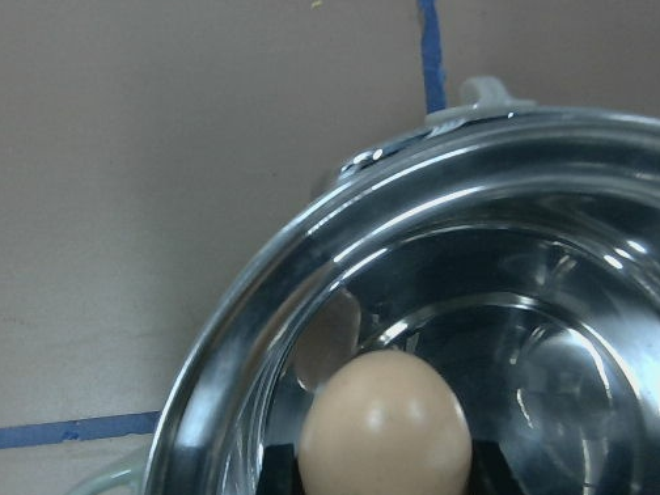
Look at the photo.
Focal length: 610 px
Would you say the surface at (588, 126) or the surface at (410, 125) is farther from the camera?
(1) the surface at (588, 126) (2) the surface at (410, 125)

(2)

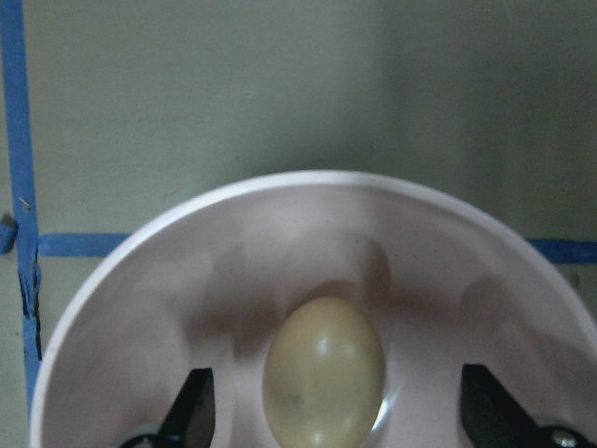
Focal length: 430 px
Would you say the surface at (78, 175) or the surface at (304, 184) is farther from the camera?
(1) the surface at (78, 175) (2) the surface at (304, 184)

(1)

